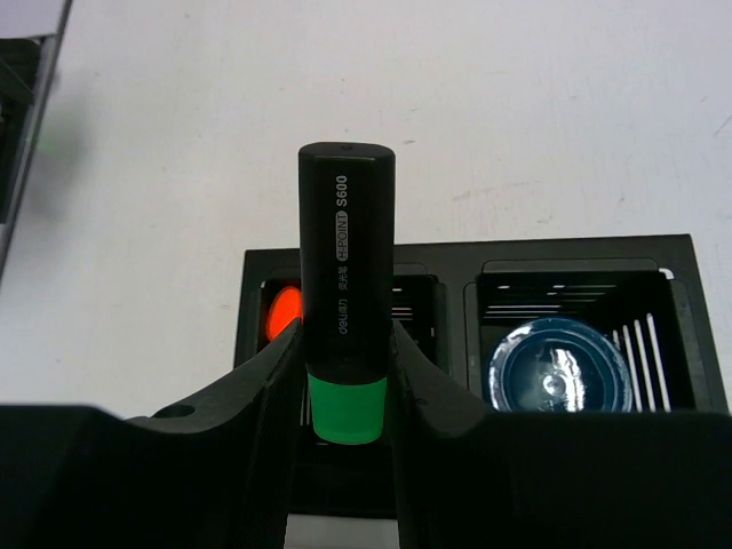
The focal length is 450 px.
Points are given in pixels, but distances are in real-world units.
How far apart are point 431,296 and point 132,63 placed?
410mm

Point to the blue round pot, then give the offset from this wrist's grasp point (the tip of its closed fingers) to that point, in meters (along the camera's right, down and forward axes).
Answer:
[561, 365], offset (0.092, 0.020, 0.046)

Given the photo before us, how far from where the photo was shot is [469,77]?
1.207 feet

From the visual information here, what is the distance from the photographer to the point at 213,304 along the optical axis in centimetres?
33.9

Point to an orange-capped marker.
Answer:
[281, 311]

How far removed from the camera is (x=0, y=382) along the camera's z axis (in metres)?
0.345

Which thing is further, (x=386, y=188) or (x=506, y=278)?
(x=506, y=278)

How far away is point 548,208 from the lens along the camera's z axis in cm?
32.5

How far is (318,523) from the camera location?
0.167 metres

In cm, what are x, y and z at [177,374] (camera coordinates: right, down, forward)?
(-13.8, 6.8, 32.7)

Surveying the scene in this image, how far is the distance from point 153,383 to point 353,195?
28.2 cm

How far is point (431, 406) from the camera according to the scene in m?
0.083

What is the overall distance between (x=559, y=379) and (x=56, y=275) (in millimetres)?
386

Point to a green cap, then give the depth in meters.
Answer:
(348,412), 0.145 meters

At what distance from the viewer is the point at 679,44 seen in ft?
1.149

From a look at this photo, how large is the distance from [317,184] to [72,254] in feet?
1.147

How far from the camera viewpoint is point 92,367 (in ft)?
1.110

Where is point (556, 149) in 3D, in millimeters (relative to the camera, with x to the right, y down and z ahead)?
(144, -100, 338)

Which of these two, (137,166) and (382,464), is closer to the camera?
(382,464)

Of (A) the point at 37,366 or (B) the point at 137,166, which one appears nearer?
(A) the point at 37,366
